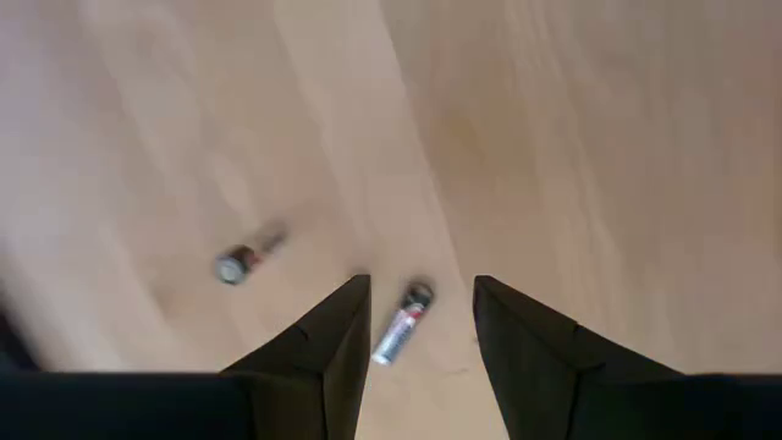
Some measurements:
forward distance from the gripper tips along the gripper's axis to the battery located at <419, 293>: 87 millimetres
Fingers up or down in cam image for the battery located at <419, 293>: down
